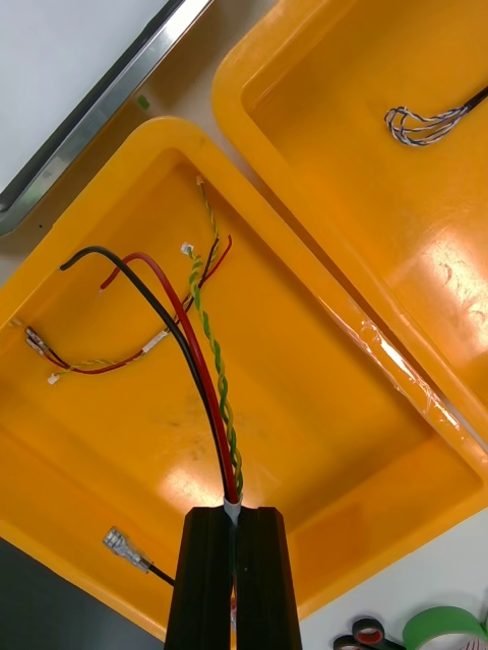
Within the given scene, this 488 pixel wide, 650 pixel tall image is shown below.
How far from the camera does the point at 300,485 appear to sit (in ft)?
1.19

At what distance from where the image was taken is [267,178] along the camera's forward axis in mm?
209

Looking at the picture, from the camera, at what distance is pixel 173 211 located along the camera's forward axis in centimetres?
27.8

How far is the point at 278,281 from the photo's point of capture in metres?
0.30

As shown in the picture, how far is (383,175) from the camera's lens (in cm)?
26.9

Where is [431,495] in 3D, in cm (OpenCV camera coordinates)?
(15.3, 13.4, 31.1)

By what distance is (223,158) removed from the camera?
20.5 centimetres

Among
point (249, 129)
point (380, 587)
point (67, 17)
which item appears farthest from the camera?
point (380, 587)

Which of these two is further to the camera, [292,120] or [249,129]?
[292,120]

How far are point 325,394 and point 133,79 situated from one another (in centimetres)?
25.9

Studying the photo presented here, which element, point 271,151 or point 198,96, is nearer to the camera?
point 271,151

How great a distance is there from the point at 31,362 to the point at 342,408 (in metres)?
0.26

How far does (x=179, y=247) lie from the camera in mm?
287

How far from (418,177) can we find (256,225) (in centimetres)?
13.1

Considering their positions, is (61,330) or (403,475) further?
(403,475)

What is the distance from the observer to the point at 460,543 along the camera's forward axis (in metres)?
0.39

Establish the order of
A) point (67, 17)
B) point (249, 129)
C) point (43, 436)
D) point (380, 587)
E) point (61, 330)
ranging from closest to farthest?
point (249, 129)
point (67, 17)
point (61, 330)
point (43, 436)
point (380, 587)

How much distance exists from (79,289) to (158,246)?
0.07 metres

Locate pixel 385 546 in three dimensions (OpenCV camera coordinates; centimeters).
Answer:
(11.6, 17.2, 30.7)

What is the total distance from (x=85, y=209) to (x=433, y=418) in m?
0.25

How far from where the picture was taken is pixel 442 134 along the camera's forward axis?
25.8 cm

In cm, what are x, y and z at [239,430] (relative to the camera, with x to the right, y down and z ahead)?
(0.3, 9.0, 34.1)

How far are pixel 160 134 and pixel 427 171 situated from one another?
0.591 ft
